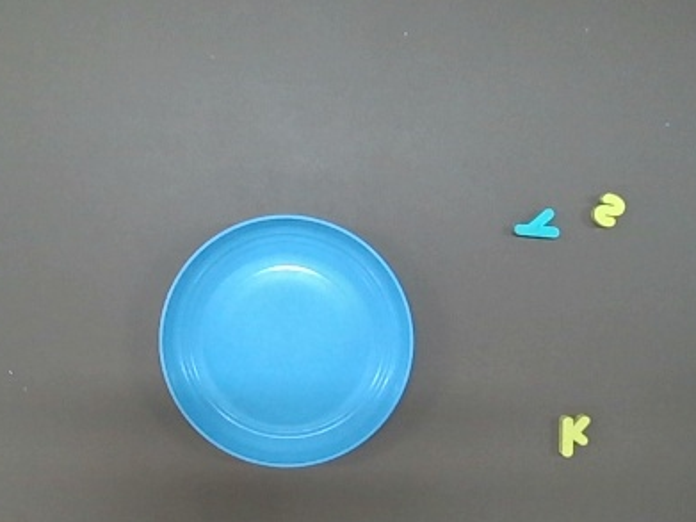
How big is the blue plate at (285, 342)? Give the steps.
Actual size ≈ 19.8 cm
Edges: (159, 342), (413, 342)
Size in pixels = 413 - 159 = 254 px
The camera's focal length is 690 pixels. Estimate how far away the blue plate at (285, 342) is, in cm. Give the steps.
Depth = focal length × actual size / size in pixels = 690 × 19.8 / 254 = 53.8 cm
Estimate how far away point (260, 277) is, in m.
0.548
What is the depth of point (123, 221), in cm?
55.4
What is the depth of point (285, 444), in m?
0.555
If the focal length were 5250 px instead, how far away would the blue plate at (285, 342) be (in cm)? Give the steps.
Depth = focal length × actual size / size in pixels = 5250 × 19.8 / 254 = 409.3 cm
